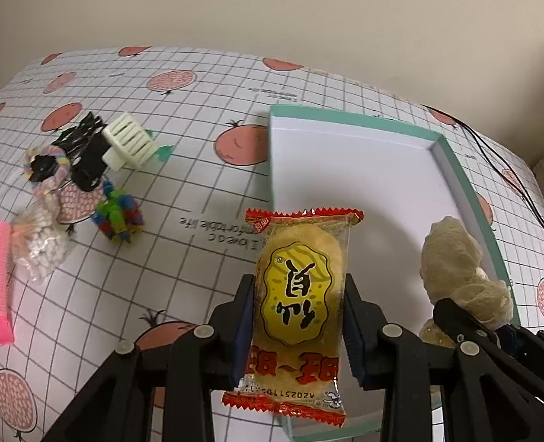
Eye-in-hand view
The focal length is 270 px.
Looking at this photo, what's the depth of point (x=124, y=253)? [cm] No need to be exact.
about 19 cm
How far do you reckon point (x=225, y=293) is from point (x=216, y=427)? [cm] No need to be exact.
about 10 cm
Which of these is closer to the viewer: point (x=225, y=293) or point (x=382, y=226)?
point (x=225, y=293)
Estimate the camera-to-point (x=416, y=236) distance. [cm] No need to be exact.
about 23 cm
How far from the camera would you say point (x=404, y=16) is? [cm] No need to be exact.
about 30 cm
